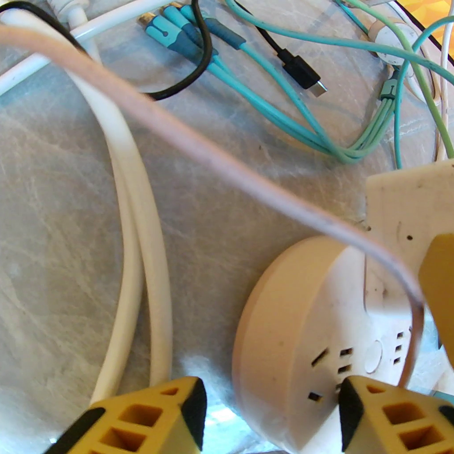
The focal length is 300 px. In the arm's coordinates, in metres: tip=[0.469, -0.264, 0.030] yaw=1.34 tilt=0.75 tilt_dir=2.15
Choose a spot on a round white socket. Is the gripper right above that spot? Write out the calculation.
Round white socket: at (306, 333)
Going straight down, the gripper lands at: (248, 374)
Gap right in the image ~ 0.008 m
Gap up in the image ~ 0.017 m
Image right, in the arm's axes = (cos(yaw), sin(yaw)) = (cos(1.34), sin(1.34)) = (0.229, 0.973)
Image up, in the arm's axes = (-sin(yaw), cos(yaw)) = (-0.973, 0.229)
Move = gap right * image right + gap up * image up = 0.008 * (0.229, 0.973) + 0.017 * (-0.973, 0.229) = (-0.015, 0.012) m
Goal = tip + move = (0.469, -0.264) + (-0.015, 0.012) = (0.454, -0.252) m
Length of the move = sqrt((-0.015)**2 + 0.012**2) = 0.019 m
Lined up (within 0.02 m)? 0.019 < 0.02, so yes
